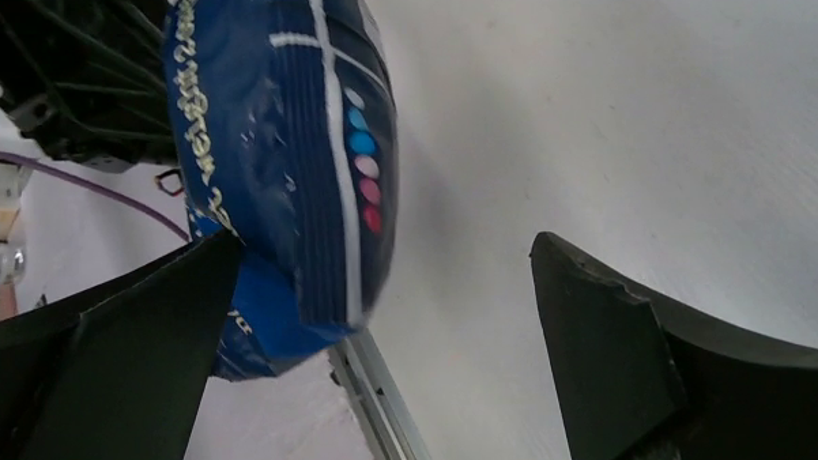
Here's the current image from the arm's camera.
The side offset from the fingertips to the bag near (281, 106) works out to 0.9 in left.
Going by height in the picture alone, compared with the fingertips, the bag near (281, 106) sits higher.
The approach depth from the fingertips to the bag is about 0.4 in.
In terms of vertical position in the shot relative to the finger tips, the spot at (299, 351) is further down.
